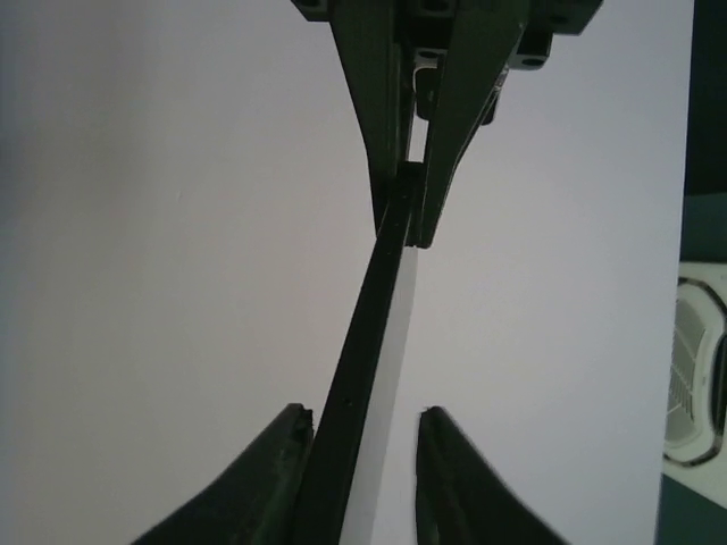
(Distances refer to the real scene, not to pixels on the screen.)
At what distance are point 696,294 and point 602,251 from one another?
3.959 feet

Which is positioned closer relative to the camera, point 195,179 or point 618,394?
point 195,179

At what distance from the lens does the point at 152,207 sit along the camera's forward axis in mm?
528

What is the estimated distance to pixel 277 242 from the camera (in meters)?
0.56

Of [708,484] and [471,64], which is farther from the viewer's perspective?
[708,484]

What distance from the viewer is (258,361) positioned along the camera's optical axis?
564mm

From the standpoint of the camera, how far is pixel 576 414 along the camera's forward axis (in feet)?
2.20

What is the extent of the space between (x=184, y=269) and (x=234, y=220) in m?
0.08

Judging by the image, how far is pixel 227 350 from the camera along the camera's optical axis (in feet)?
1.82

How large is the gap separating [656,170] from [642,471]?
478mm

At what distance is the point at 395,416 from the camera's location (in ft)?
1.99

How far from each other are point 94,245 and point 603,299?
0.70 metres

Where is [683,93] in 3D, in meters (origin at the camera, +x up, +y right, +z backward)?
(0.276, 0.499, -0.685)

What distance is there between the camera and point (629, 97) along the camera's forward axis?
0.67 metres

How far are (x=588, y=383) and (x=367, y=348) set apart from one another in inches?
27.23

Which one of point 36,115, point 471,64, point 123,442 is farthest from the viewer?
point 123,442

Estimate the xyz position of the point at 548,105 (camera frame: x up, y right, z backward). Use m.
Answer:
(0.237, 0.265, -0.633)

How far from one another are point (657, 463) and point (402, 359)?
473mm

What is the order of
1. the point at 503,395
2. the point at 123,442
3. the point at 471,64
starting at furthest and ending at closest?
the point at 503,395, the point at 123,442, the point at 471,64

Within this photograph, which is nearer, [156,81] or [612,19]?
[156,81]

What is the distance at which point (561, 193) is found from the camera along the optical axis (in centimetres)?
64.5

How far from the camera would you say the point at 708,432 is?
1.44 m

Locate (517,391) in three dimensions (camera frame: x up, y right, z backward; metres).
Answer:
(-0.176, 0.225, -0.646)
